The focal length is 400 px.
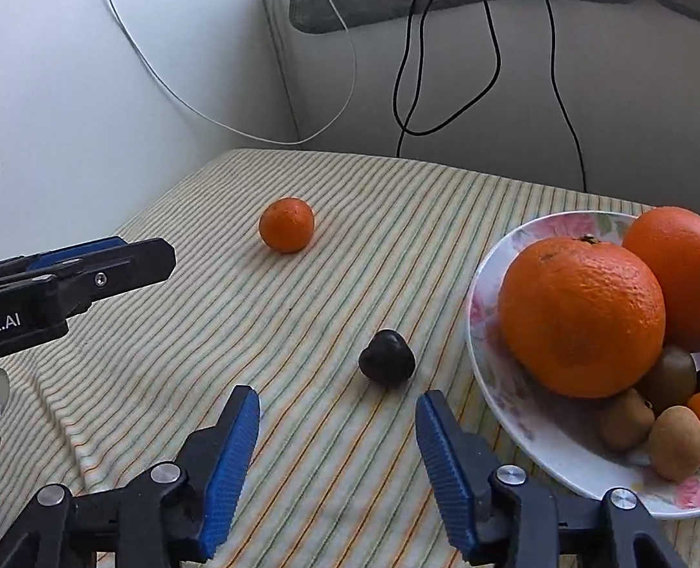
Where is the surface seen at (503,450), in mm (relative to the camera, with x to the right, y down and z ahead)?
(64, 68, 146)

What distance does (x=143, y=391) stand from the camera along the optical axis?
0.198 m

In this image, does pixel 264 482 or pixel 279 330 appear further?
pixel 279 330

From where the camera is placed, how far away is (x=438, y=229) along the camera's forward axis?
10.48 inches

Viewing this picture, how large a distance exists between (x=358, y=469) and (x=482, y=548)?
0.315ft

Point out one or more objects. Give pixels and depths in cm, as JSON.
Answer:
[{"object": "dark round fruit", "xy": [386, 366], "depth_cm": 17.5}]

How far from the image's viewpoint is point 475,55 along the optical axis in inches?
14.25

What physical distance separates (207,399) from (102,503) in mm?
127

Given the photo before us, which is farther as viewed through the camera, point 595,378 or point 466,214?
point 466,214

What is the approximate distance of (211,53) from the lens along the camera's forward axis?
0.406 m

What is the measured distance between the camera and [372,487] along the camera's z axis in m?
0.143

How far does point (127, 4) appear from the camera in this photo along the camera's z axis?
0.949ft

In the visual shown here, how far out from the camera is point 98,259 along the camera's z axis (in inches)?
5.14

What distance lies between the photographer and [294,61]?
0.489m

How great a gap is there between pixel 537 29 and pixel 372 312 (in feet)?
1.113

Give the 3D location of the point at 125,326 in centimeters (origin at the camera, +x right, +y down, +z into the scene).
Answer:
(-15.5, 2.8, 24.3)

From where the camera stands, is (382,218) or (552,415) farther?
(382,218)

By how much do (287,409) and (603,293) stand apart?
0.467ft
